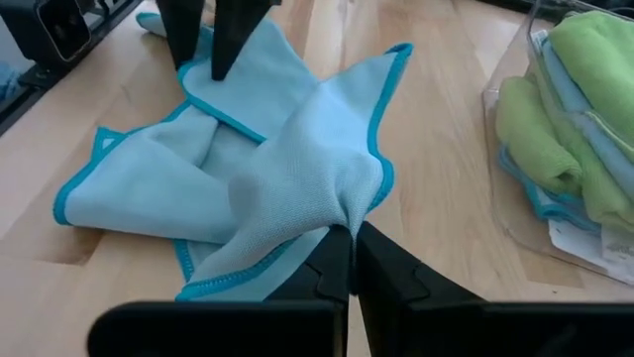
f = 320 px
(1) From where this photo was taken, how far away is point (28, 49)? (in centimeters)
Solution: 23.6
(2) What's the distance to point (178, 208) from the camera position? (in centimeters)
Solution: 18.1
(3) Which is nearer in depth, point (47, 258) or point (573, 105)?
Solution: point (47, 258)
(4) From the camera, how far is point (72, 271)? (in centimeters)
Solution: 16.8
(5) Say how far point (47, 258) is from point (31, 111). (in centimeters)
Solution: 12.2
